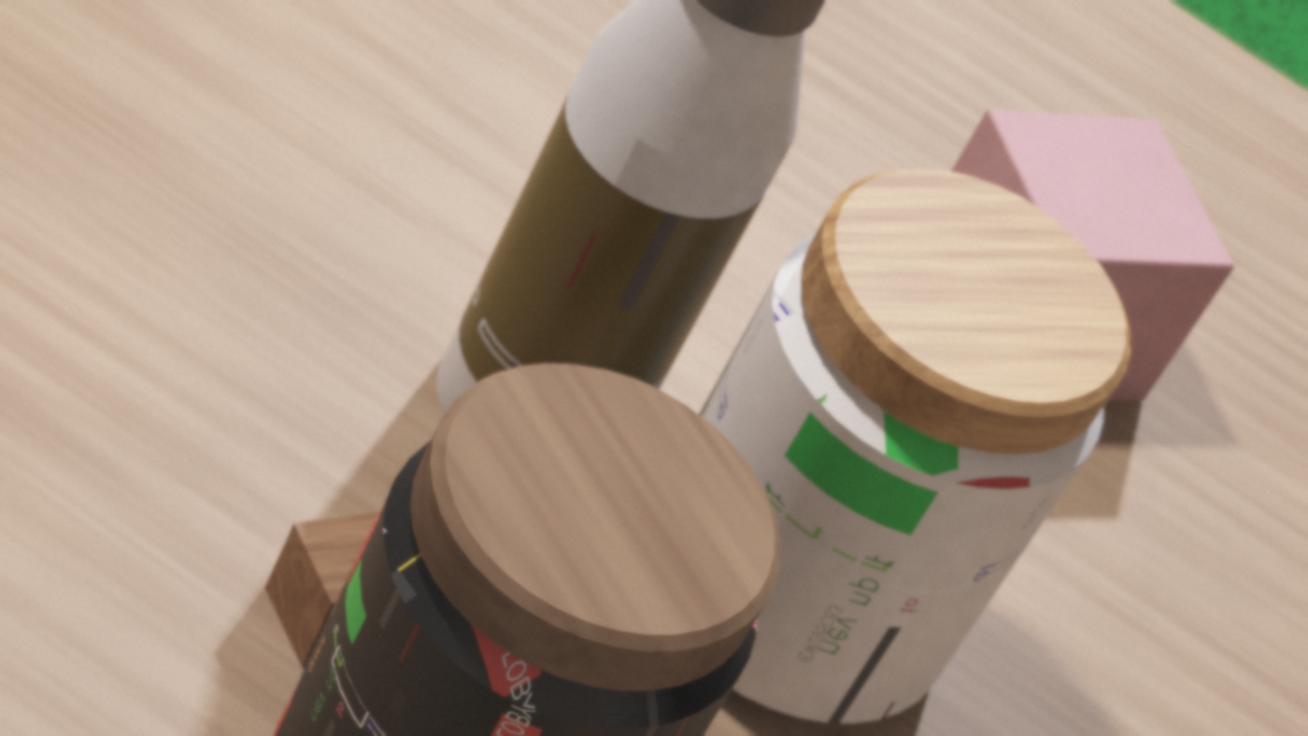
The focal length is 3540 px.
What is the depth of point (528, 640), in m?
0.60
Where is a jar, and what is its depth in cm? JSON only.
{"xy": [911, 427], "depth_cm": 67.6}
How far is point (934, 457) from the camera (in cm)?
67.7
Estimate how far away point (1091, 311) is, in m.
0.70
